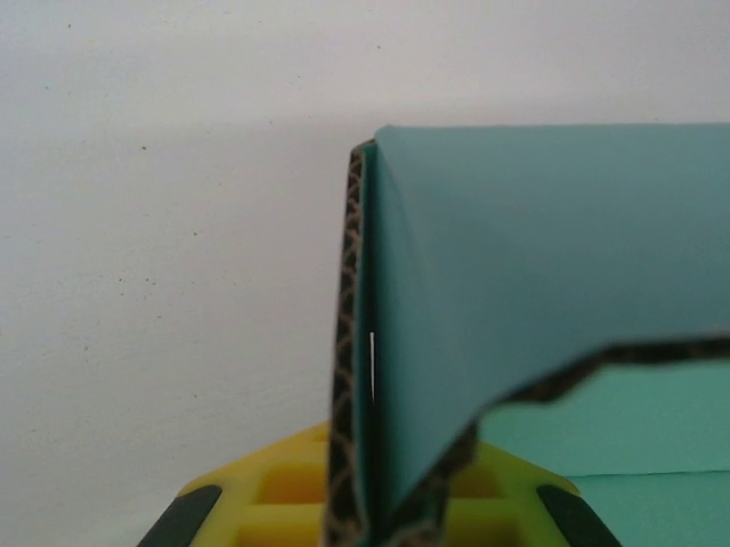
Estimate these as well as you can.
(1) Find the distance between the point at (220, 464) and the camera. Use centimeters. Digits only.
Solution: 15.9
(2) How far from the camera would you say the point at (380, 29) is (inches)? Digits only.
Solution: 10.2
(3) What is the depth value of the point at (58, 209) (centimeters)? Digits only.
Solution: 18.1
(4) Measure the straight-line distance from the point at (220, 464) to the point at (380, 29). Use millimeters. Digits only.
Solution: 242
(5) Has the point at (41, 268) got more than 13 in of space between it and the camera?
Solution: no
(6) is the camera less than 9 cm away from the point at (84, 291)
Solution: no
